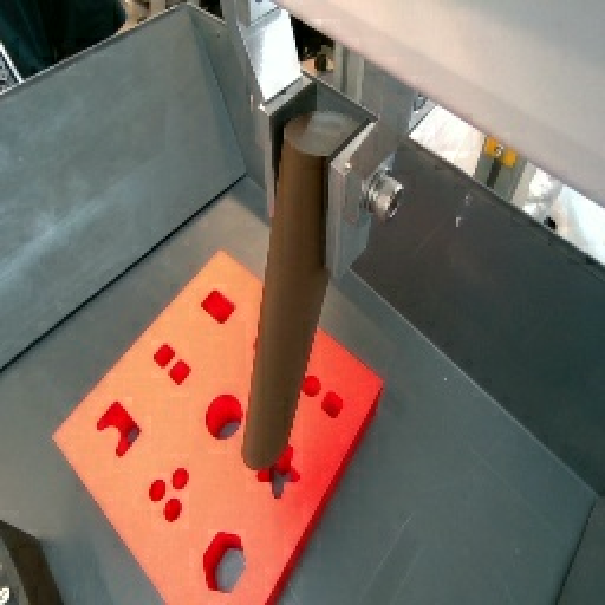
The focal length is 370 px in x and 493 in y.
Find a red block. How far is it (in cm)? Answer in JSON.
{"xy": [164, 464], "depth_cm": 33.0}
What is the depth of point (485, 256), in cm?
36.8
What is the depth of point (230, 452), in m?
0.334
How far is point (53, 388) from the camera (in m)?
0.421
